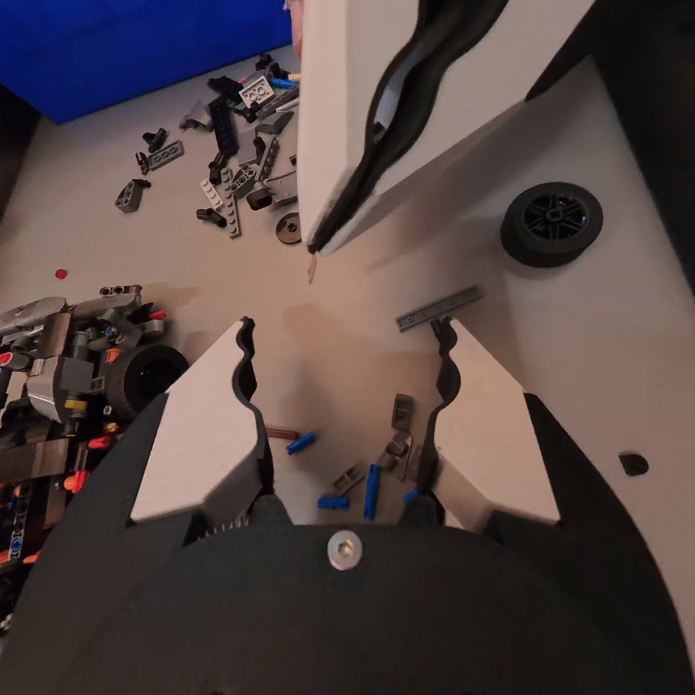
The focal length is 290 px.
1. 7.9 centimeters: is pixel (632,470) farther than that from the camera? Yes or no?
yes
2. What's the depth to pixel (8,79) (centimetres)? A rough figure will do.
~26 centimeters
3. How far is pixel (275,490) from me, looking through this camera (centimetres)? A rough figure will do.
~15 centimeters
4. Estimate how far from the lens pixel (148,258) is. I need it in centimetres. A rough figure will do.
~22 centimeters
